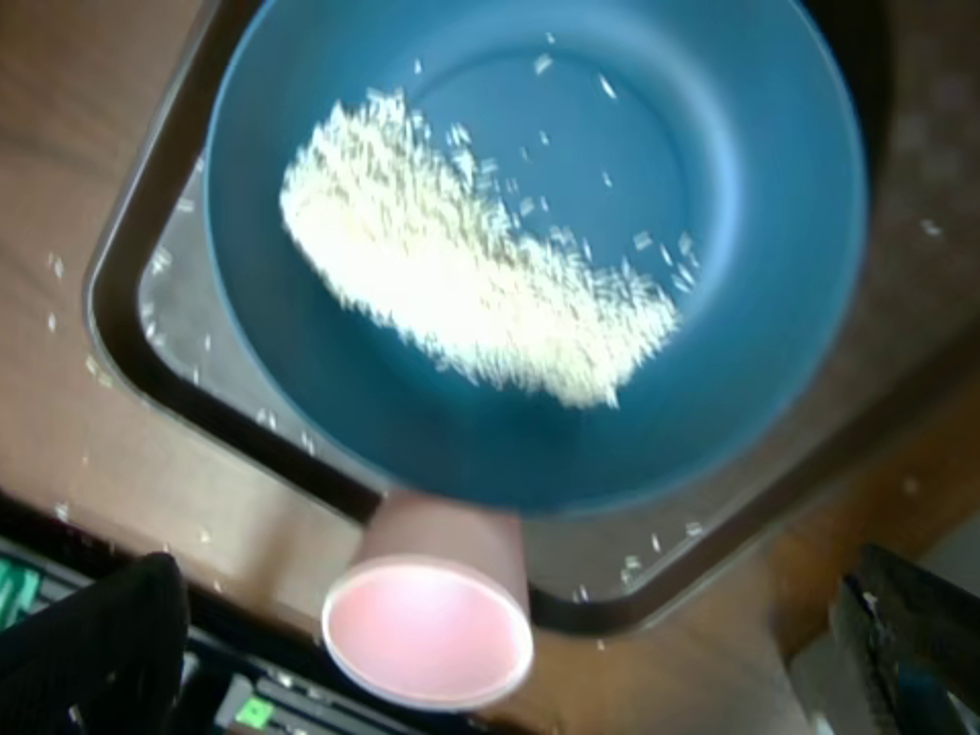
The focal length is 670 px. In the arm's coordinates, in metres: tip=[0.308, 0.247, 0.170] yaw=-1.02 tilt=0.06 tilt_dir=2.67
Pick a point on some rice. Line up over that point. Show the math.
Rice: at (535, 323)
Going straight down, the gripper lands at: (525, 254)
Offset right in the picture ≈ 0.005 m
Offset up in the picture ≈ -0.029 m
Picture right, in the arm's axes = (cos(yaw), sin(yaw)) = (cos(-1.02), sin(-1.02)) = (0.523, -0.852)
Picture up, in the arm's axes = (-sin(yaw), cos(yaw)) = (0.852, 0.523)
Move = offset right * picture right + offset up * picture up = 0.005 * (0.523, -0.852) + (-0.029) * (0.852, 0.523) = (-0.022, -0.019) m
Target = tip + move = (0.308, 0.247) + (-0.022, -0.019) = (0.286, 0.228) m
Length of the move = sqrt((-0.022)^2 + (-0.019)^2) = 0.029 m
Lined up already (within 0.02 m)? 0.029 >= 0.02, so no
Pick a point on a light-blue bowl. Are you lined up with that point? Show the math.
Light-blue bowl: at (721, 141)
Going straight down, the gripper lands at: (525, 254)
Offset right in the picture ≈ 0.066 m
Offset up in the picture ≈ 0.042 m
Picture right, in the arm's axes = (cos(yaw), sin(yaw)) = (cos(-1.02), sin(-1.02)) = (0.523, -0.852)
Picture up, in the arm's axes = (-sin(yaw), cos(yaw)) = (0.852, 0.523)
Move = offset right * picture right + offset up * picture up = 0.066 * (0.523, -0.852) + 0.042 * (0.852, 0.523) = (0.070, -0.034) m
Target = tip + move = (0.308, 0.247) + (0.070, -0.034) = (0.378, 0.213) m
Length of the move = sqrt(0.070^2 + (-0.034)^2) = 0.078 m
Lined up (within 0.02 m)? 0.078 >= 0.02, so no
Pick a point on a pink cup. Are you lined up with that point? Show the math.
Pink cup: at (427, 603)
Going straight down, the gripper lands at: (525, 254)
Offset right in the picture ≈ -0.034 m
Offset up in the picture ≈ -0.125 m
Picture right, in the arm's axes = (cos(yaw), sin(yaw)) = (cos(-1.02), sin(-1.02)) = (0.523, -0.852)
Picture up, in the arm's axes = (-sin(yaw), cos(yaw)) = (0.852, 0.523)
Move = offset right * picture right + offset up * picture up = -0.034 * (0.523, -0.852) + (-0.125) * (0.852, 0.523) = (-0.124, -0.036) m
Target = tip + move = (0.308, 0.247) + (-0.124, -0.036) = (0.184, 0.211) m
Length of the move = sqrt((-0.124)^2 + (-0.036)^2) = 0.129 m
Lined up (within 0.02 m)? 0.129 >= 0.02, so no
